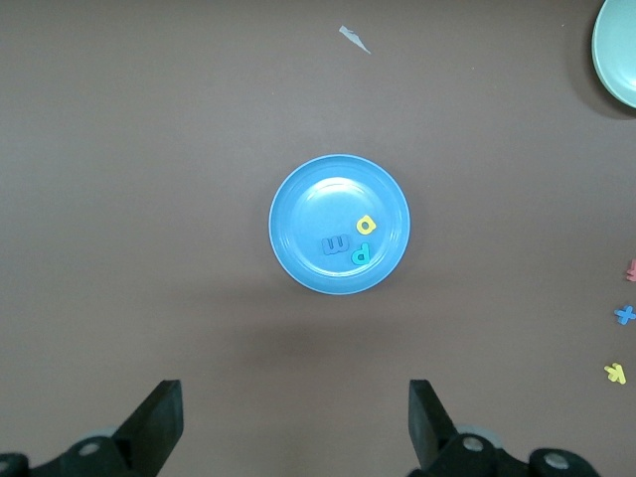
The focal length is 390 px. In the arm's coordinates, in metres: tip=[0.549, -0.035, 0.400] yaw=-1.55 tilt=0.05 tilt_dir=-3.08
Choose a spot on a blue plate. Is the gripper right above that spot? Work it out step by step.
Blue plate: pixel (298, 213)
Where the gripper would land: (313, 247)
Offset right in the picture ≈ -0.020 m
Offset up in the picture ≈ 0.049 m
Picture right, in the arm's axes = (cos(yaw), sin(yaw)) = (cos(-1.55), sin(-1.55)) = (0.021, -1.000)
Picture up, in the arm's axes = (-sin(yaw), cos(yaw)) = (1.000, 0.021)
Move = offset right · picture right + offset up · picture up = -0.020 · (0.021, -1.000) + 0.049 · (1.000, 0.021) = (0.049, 0.021) m
Goal = tip + move = (0.549, -0.035) + (0.049, 0.021) = (0.598, -0.014) m
Length of the move = √(0.049² + 0.021²) = 0.053 m
Lined up (within 0.02 m)? 0.053 ≥ 0.02, so no
